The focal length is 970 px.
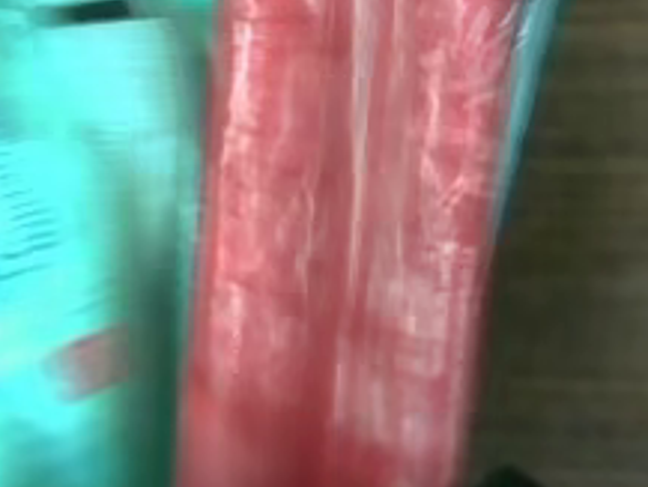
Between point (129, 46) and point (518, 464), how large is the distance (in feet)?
0.27

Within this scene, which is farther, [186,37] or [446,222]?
[186,37]

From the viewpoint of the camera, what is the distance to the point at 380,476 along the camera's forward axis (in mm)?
94

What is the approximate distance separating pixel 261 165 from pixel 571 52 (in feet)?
0.20

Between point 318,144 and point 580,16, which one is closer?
point 318,144

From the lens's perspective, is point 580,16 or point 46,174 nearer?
point 46,174

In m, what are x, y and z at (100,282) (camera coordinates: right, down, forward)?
(-0.026, 0.005, 0.110)

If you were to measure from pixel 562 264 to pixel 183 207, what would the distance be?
0.184ft

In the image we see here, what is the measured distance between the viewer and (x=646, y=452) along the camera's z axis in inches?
5.74

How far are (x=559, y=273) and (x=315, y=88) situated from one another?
0.06 metres

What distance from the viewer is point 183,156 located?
0.371 feet

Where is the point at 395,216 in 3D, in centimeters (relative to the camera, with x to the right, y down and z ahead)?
(0.6, -0.3, 9.2)

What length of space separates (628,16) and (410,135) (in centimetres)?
5.6

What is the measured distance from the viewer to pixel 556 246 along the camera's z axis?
0.14 m

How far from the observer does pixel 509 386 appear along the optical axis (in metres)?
0.14

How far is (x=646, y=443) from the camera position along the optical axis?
14.5cm

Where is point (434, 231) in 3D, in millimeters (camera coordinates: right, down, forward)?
(10, -1, 92)

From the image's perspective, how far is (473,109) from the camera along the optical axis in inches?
3.63

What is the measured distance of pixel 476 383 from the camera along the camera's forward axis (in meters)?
0.15

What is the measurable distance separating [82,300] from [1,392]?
0.047 ft

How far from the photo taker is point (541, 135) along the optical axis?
0.452 feet
